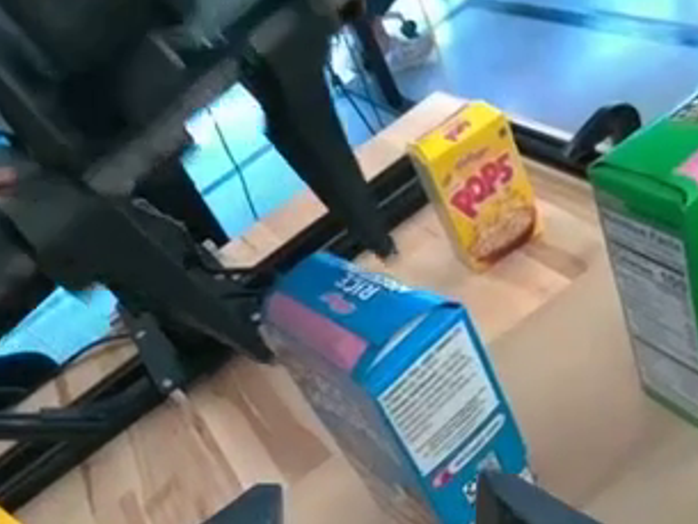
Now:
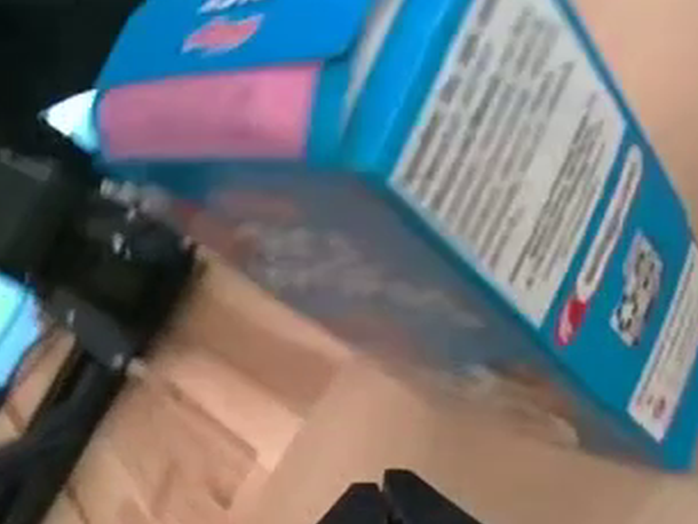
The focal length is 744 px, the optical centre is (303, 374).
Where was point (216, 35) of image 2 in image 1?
[336, 302]
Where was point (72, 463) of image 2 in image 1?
[97, 446]
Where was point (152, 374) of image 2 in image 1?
[188, 403]
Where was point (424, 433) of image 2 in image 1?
[364, 516]
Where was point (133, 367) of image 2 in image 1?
[177, 393]
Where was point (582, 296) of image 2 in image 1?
[451, 470]
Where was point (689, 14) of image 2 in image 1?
[607, 340]
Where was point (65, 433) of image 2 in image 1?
[101, 421]
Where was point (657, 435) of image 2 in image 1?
out of view
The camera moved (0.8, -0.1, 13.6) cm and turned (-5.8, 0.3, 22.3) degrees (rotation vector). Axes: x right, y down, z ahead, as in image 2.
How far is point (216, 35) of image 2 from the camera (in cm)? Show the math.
In image 1: (336, 302)
Lens distortion: small
Without the rotation = (336, 302) rotated by (5.8, -0.3, -22.3) degrees = (288, 220)
Shift in y = 220 - 35 = 185 px
Pixels from centre = 220 - 374 = -154 px
Depth = (focal length × move down - pixels from centre × move ahead) / shift = (744 × (-0.1) - (-154) × 13.6) / 185 = (-74.4 - (-2094.4)) / 185 = 2020 / 185 = 10.9 cm
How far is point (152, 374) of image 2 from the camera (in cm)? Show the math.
In image 1: (188, 403)
Lens distortion: small
Without the rotation = (188, 403) rotated by (5.8, -0.3, -22.3) degrees = (189, 372)
Shift in x = 189 - 152 = 37 px
Pixels from centre = 189 - 303 = -114 px
Depth = (focal length × move right - pixels from centre × move ahead) / shift = (744 × 0.8 - (-114) × 13.6) / 37 = (595.2 - (-1550.4)) / 37 = 2145.6 / 37 = 58.0 cm
